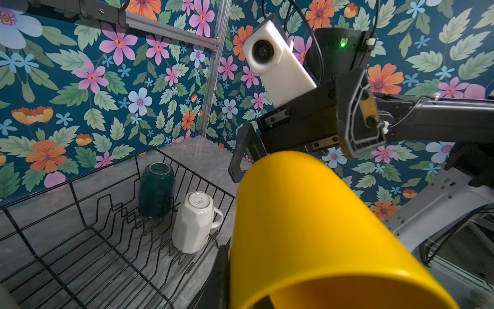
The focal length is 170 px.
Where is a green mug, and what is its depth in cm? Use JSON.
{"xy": [157, 189], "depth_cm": 39.3}
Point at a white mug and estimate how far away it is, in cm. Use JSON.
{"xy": [194, 223], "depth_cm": 35.0}
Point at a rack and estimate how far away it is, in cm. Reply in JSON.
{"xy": [85, 254], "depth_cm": 34.3}
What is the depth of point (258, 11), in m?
0.672
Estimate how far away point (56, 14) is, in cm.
34.5
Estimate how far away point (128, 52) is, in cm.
48.3
